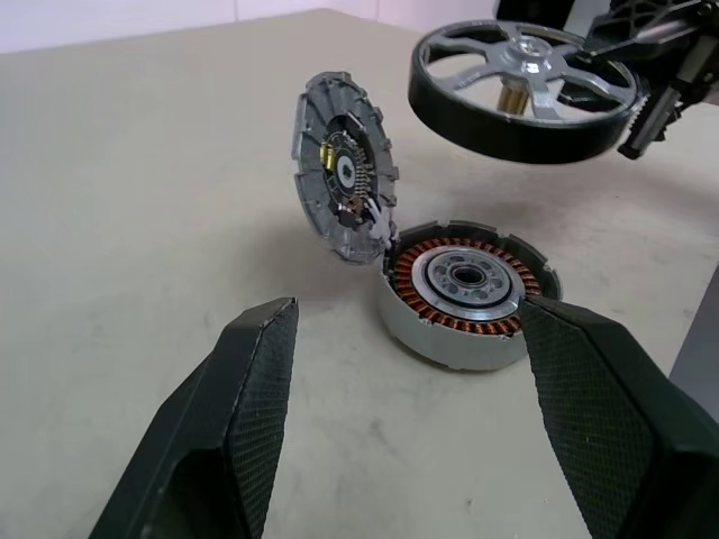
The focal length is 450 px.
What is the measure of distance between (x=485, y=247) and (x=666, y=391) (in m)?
0.155

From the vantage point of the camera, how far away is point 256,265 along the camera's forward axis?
0.732 feet

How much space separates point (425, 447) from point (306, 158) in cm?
10.8

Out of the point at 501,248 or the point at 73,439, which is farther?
the point at 501,248

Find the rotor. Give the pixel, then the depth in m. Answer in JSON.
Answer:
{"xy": [526, 80], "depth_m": 0.160}

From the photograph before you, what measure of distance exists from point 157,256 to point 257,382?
180mm

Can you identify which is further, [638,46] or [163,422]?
[638,46]

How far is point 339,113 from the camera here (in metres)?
0.161

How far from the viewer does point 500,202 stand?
287 millimetres

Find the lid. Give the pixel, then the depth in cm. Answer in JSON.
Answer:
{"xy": [343, 170], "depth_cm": 16.8}

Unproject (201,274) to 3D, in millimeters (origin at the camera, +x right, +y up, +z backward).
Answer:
(-78, -1, -218)

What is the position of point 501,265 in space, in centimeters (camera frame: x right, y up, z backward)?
(6.5, 0.3, -20.2)

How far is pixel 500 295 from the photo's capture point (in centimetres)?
18.7

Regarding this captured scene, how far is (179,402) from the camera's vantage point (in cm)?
6.6

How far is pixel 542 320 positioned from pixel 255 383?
0.059m

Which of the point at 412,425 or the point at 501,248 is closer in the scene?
the point at 412,425

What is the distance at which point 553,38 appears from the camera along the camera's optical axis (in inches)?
7.07

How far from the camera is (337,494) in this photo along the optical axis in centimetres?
14.2

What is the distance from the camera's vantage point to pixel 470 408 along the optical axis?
0.558ft
